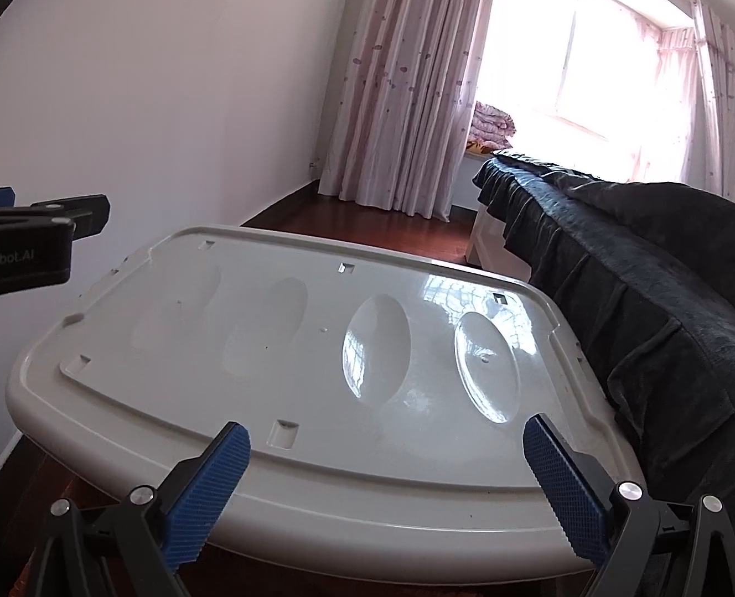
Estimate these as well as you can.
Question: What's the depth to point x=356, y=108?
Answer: 69.0 inches

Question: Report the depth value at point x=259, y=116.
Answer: 44.9 inches

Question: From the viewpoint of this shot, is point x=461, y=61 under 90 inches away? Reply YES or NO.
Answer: YES

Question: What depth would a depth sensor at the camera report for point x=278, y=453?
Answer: 8.4 inches

